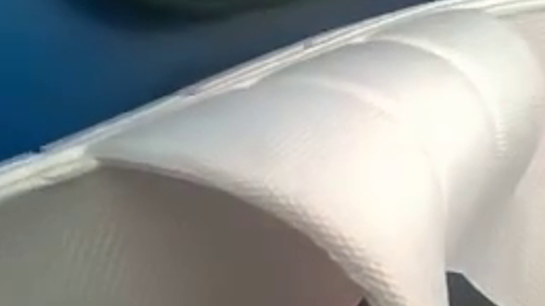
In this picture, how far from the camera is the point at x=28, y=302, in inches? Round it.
It's 5 in away.
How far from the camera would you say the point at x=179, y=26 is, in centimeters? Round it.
Looks like 15 cm.
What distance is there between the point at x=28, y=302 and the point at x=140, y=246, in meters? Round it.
Somewhere around 0.02 m.
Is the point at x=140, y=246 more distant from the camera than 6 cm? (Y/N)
Y
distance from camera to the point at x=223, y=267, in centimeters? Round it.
12 cm.
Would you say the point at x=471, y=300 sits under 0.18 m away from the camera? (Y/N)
Y
